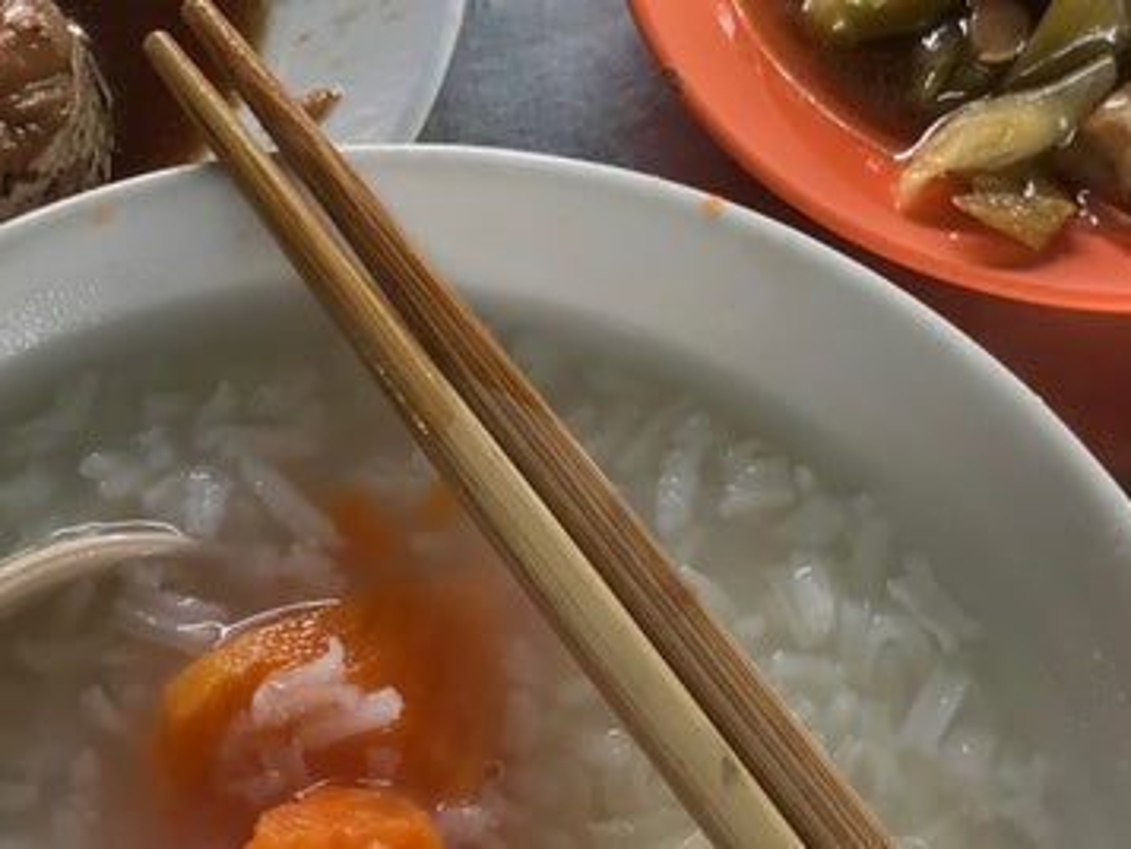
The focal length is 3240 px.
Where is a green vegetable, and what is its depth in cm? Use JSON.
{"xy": [1005, 128], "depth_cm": 41.7}
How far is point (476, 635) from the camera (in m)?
0.352
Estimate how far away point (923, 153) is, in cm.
41.6
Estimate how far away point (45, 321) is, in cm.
33.9
